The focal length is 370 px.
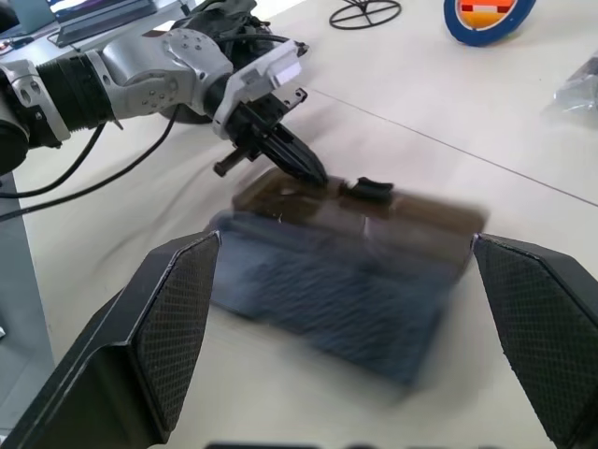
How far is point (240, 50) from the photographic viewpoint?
48.4cm

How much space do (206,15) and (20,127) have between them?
309mm

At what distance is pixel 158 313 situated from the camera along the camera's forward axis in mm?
65

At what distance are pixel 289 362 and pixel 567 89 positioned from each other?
0.351 metres

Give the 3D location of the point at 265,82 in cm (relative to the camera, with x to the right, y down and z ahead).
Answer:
(-2.3, -11.7, 30.4)

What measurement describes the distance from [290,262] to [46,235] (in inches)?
11.88

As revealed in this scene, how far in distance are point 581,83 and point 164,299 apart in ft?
1.345

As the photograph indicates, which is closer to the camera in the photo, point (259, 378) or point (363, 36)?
point (259, 378)

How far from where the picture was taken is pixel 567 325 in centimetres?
6.5

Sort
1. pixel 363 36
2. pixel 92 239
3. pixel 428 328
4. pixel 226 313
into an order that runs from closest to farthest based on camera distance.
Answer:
pixel 428 328 → pixel 226 313 → pixel 92 239 → pixel 363 36

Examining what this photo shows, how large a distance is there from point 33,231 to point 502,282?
0.479 meters

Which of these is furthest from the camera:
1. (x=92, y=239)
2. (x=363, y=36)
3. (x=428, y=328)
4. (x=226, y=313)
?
(x=363, y=36)

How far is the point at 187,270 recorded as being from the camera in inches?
3.11

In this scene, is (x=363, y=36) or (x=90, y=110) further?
(x=363, y=36)

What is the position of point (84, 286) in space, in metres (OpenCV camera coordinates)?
(-0.196, 0.059, 0.342)

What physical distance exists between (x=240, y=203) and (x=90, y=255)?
0.165 m

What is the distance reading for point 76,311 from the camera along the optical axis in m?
0.324

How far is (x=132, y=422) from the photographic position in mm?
64

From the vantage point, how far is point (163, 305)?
0.068 metres

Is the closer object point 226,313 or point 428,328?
point 428,328

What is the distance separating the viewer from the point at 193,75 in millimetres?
322

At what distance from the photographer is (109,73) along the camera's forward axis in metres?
0.301

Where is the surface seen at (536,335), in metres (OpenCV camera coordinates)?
(0.050, 0.023, 0.074)
